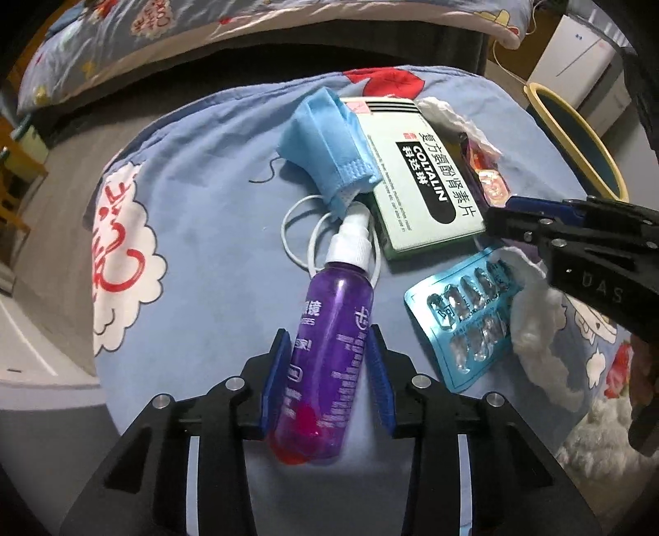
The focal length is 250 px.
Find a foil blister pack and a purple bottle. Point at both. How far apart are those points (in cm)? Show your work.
Foil blister pack: at (461, 308), depth ≈ 13.3 cm
Purple bottle: at (328, 352), depth ≈ 9.5 cm
Gap across the image ≈ 7.8 cm
Depth gap = 13.3 - 9.5 = 3.8 cm
Total distance = √(gap across the image² + depth gap²) = √(7.8² + 3.8²) = 8.7 cm
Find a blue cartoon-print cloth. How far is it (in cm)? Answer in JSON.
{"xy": [197, 283], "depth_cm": 13.3}
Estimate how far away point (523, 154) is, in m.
0.189
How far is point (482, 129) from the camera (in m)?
0.194
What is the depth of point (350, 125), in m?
0.126
